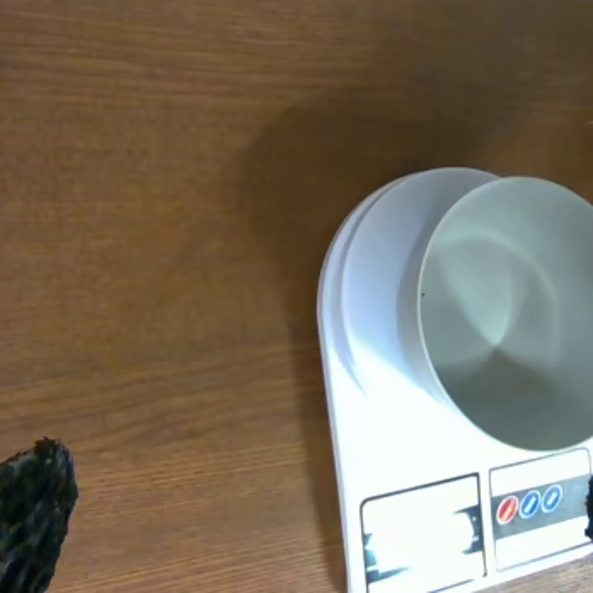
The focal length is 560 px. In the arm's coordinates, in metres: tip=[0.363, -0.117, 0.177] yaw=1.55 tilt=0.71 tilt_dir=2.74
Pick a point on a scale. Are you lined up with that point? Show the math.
Scale: at (464, 506)
Where the gripper would land if lowered vertically: (220, 427)
Gap right in the picture ~ 0.125 m
Gap up in the picture ~ -0.040 m
Picture right, in the arm's axes = (cos(yaw), sin(yaw)) = (cos(1.55), sin(1.55)) = (0.021, 1.000)
Picture up, in the arm's axes = (-sin(yaw), cos(yaw)) = (-1.000, 0.021)
Move = gap right * picture right + gap up * picture up = 0.125 * (0.021, 1.000) + (-0.040) * (-1.000, 0.021) = (0.043, 0.124) m
Goal = tip + move = (0.363, -0.117) + (0.043, 0.124) = (0.406, 0.007) m
Distance to move = sqrt(0.043**2 + 0.124**2) = 0.131 m
Lined up (within 0.02 m)? 0.131 >= 0.02, so no
